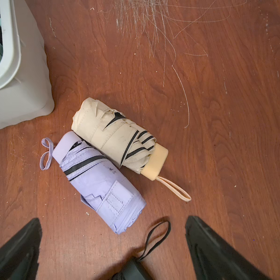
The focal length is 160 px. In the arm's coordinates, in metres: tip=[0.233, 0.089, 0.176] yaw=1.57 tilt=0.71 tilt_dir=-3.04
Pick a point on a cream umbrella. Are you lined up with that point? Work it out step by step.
Cream umbrella: pixel (115, 136)
Spot straight below the gripper: (126, 201)
Error right in the picture ≈ -0.015 m
Error up in the picture ≈ 0.086 m
Picture right, in the arm's axes = (cos(yaw), sin(yaw)) = (cos(1.57), sin(1.57)) = (0.001, 1.000)
Picture up, in the arm's axes = (-sin(yaw), cos(yaw)) = (-1.000, 0.001)
Move = error right × picture right + error up × picture up = -0.015 × (0.001, 1.000) + 0.086 × (-1.000, 0.001) = (-0.086, -0.015) m
Goal = tip + move = (0.233, 0.089) + (-0.086, -0.015) = (0.147, 0.074) m
Distance to move = √((-0.086)² + (-0.015)²) = 0.087 m
Lined up (within 0.02 m)? 0.087 ≥ 0.02, so no
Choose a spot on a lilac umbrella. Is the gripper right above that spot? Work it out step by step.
Lilac umbrella: pixel (101, 182)
Spot straight below the gripper: (126, 201)
Error right in the picture ≈ -0.036 m
Error up in the picture ≈ 0.024 m
Picture right, in the arm's axes = (cos(yaw), sin(yaw)) = (cos(1.57), sin(1.57)) = (0.001, 1.000)
Picture up, in the arm's axes = (-sin(yaw), cos(yaw)) = (-1.000, 0.001)
Move = error right × picture right + error up × picture up = -0.036 × (0.001, 1.000) + 0.024 × (-1.000, 0.001) = (-0.024, -0.036) m
Goal = tip + move = (0.233, 0.089) + (-0.024, -0.036) = (0.209, 0.053) m
Distance to move = √((-0.024)² + (-0.036)²) = 0.043 m
Lined up (within 0.02 m)? 0.043 ≥ 0.02, so no
